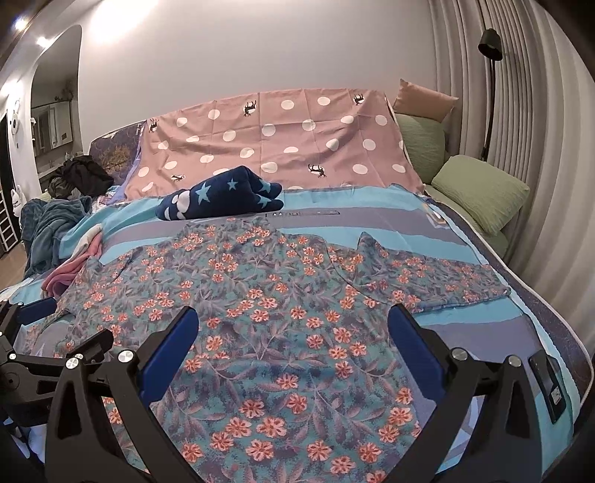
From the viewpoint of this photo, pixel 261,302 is 27.2 centimetres away.
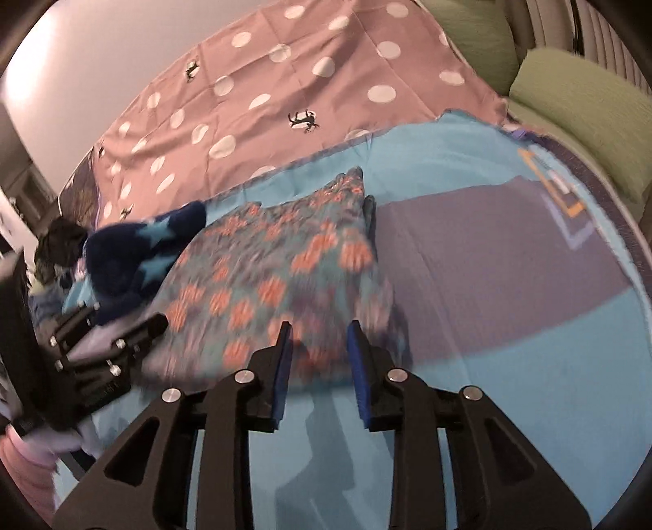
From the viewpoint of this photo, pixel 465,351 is 12.2 centimetres away.
